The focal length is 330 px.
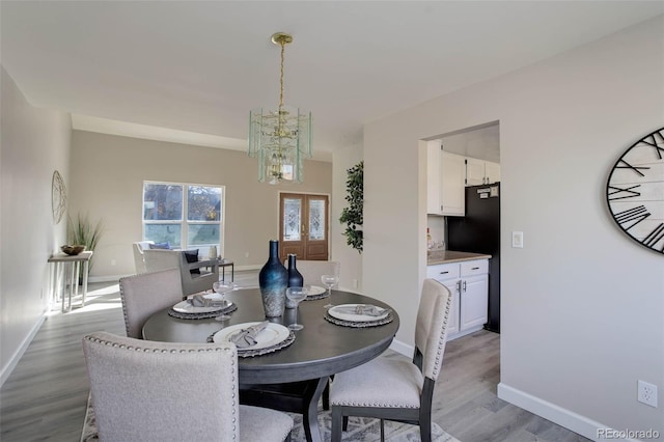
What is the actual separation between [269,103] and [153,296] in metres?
1.95

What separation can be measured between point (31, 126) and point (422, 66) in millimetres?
3777

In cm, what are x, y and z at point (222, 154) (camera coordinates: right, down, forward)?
(-255, -156, 767)

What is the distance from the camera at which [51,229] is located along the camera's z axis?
14.7 ft

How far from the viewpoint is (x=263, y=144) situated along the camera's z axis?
2328 millimetres

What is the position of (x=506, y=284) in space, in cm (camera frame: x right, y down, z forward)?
(125, 46, 237)

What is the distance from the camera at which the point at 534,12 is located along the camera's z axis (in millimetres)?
1691

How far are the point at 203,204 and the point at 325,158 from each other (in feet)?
10.4

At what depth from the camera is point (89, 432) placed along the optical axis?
1.91 meters

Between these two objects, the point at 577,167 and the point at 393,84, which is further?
the point at 393,84

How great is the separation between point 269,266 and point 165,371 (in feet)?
2.63

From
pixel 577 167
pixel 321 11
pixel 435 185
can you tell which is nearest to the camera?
pixel 321 11

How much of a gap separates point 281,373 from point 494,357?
260 centimetres

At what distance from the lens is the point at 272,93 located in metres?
2.84

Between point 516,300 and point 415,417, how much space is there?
1272mm

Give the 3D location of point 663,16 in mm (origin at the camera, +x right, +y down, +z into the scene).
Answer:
(1710, -1057, 1700)

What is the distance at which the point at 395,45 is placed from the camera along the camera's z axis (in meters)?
2.02

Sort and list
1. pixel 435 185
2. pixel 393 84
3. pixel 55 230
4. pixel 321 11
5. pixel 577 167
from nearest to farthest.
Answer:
pixel 321 11, pixel 577 167, pixel 393 84, pixel 435 185, pixel 55 230

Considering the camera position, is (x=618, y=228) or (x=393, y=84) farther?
(x=393, y=84)

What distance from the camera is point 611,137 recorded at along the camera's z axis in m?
1.87

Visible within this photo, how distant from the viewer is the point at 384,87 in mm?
2676

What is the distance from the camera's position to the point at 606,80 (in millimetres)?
1898

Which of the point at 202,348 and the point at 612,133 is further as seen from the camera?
the point at 612,133
